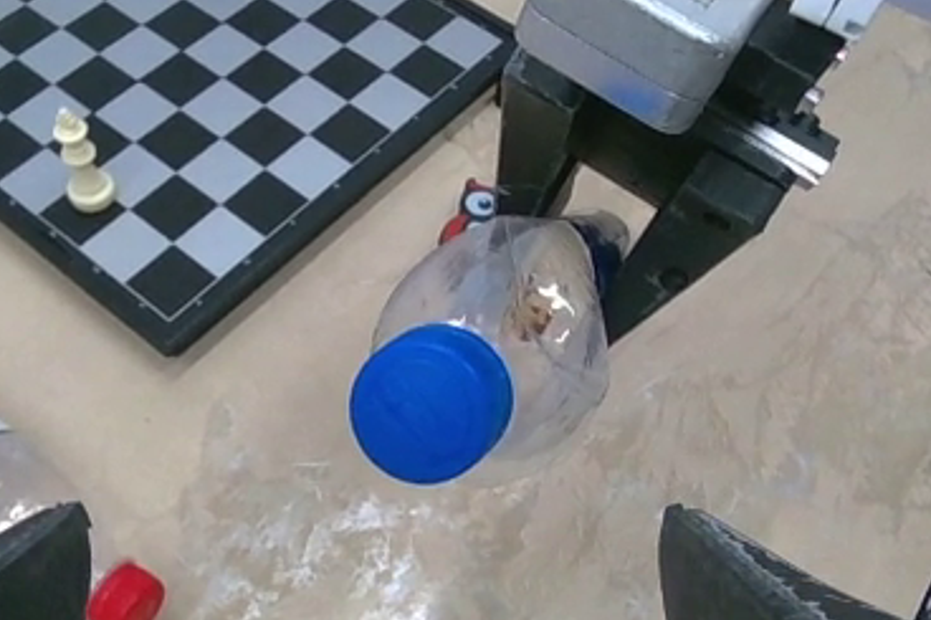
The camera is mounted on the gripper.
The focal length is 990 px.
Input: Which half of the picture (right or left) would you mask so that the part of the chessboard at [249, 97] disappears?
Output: Left.
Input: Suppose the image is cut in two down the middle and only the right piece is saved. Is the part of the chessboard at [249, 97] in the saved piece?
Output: No.
